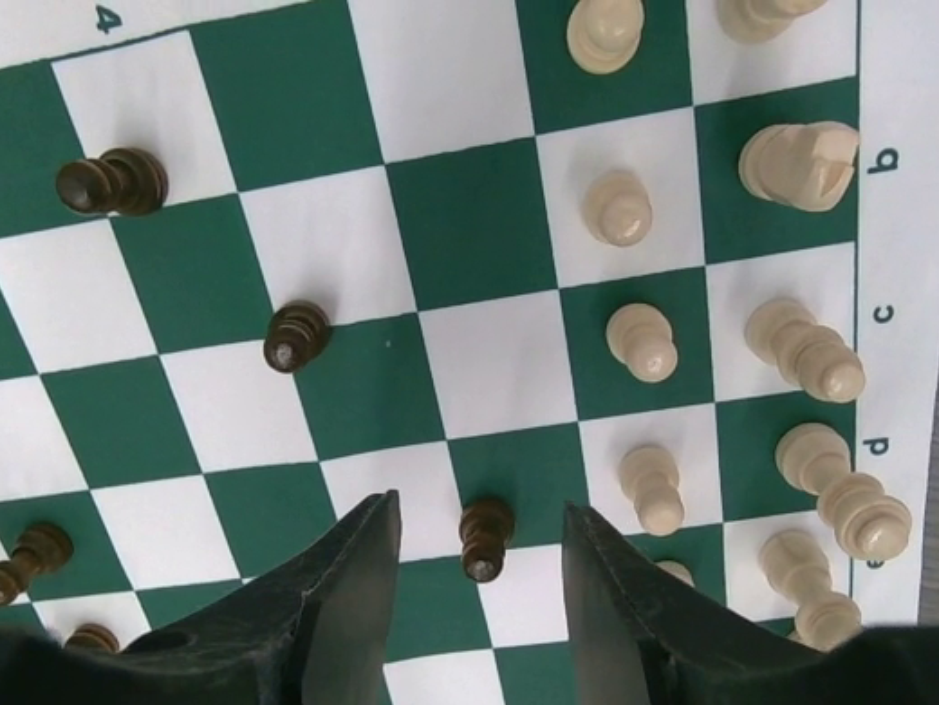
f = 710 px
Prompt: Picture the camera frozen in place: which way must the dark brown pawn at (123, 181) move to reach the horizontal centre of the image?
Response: right

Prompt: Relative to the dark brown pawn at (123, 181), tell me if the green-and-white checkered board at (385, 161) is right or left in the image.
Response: right

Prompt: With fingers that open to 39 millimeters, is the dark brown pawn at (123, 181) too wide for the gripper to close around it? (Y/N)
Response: N

